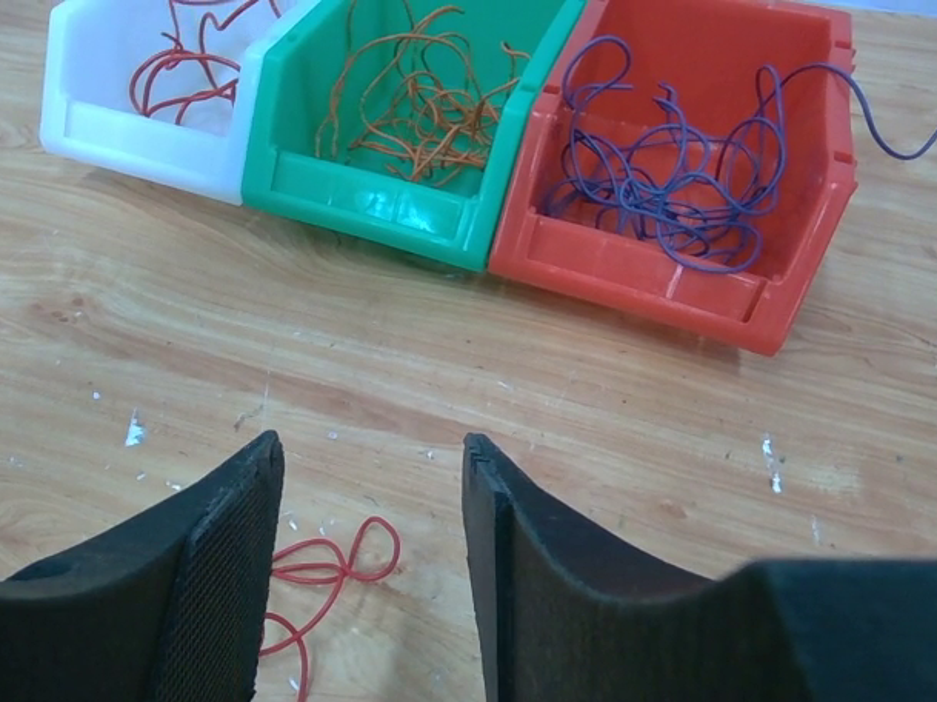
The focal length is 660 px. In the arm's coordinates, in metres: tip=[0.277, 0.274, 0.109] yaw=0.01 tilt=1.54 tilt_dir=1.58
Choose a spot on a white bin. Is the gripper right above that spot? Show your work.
White bin: at (105, 31)
Where the gripper would land: (389, 605)
Error right in the picture ≈ -0.149 m
Error up in the picture ≈ 0.274 m
Picture right, in the arm's axes = (cos(yaw), sin(yaw)) = (cos(0.01), sin(0.01)) = (1.000, 0.010)
Picture up, in the arm's axes = (-sin(yaw), cos(yaw)) = (-0.010, 1.000)
Move = error right * picture right + error up * picture up = -0.149 * (1.000, 0.010) + 0.274 * (-0.010, 1.000) = (-0.152, 0.273) m
Target = tip + move = (0.277, 0.274) + (-0.152, 0.273) = (0.125, 0.547) m
Length of the move = sqrt((-0.152)^2 + 0.273^2) = 0.312 m
Lined up (within 0.02 m)? 0.312 >= 0.02, so no
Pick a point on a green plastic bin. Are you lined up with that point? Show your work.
Green plastic bin: at (345, 196)
Where the gripper would land: (389, 605)
Error right in the picture ≈ -0.020 m
Error up in the picture ≈ 0.166 m
Picture right, in the arm's axes = (cos(yaw), sin(yaw)) = (cos(0.01), sin(0.01)) = (1.000, 0.010)
Picture up, in the arm's axes = (-sin(yaw), cos(yaw)) = (-0.010, 1.000)
Move = error right * picture right + error up * picture up = -0.020 * (1.000, 0.010) + 0.166 * (-0.010, 1.000) = (-0.022, 0.166) m
Target = tip + move = (0.277, 0.274) + (-0.022, 0.166) = (0.255, 0.440) m
Length of the move = sqrt((-0.022)^2 + 0.166^2) = 0.167 m
Lined up (within 0.02 m)? 0.167 >= 0.02, so no
